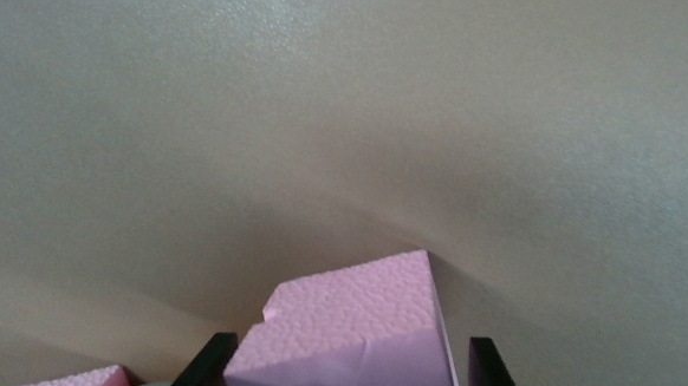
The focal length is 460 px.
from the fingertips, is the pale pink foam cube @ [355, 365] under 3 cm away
No.
